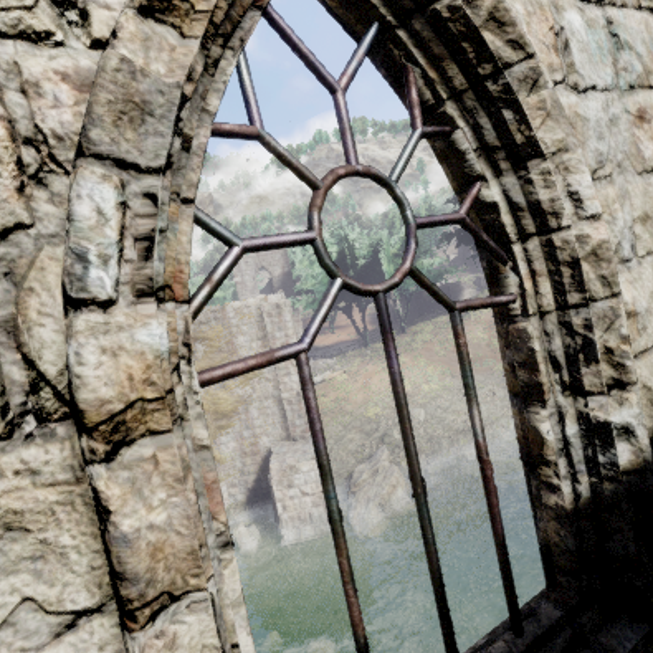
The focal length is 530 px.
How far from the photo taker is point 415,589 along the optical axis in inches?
688

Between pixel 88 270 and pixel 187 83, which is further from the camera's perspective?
pixel 187 83

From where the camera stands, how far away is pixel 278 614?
18.5m

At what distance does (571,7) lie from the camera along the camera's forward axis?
2316 millimetres

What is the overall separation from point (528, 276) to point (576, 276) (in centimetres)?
19

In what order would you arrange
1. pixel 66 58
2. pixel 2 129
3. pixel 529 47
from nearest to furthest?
1. pixel 2 129
2. pixel 66 58
3. pixel 529 47

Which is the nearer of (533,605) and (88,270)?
(88,270)

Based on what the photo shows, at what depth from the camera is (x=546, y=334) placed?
2.27 m

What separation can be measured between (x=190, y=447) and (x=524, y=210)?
5.40 ft

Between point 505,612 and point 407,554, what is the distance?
4.59 m

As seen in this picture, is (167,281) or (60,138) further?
(167,281)

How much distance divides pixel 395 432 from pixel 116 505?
26522 millimetres

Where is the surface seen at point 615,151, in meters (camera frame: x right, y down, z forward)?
(1.36, -0.82, 2.44)

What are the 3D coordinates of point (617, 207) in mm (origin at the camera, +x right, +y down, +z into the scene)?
(1351, -552, 2410)

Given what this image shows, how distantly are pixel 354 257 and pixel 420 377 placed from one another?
11771mm

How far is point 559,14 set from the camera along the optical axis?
2.26m

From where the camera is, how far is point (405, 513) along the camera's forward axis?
71.2ft

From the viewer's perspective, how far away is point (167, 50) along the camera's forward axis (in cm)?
130

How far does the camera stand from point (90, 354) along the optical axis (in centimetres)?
112

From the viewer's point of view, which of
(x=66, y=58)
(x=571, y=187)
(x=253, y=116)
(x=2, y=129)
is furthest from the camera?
(x=571, y=187)

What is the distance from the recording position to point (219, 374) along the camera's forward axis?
5.08 ft

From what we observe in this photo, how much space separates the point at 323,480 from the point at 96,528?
29.2 inches

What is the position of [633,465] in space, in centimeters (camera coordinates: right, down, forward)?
(132, 59, 226)
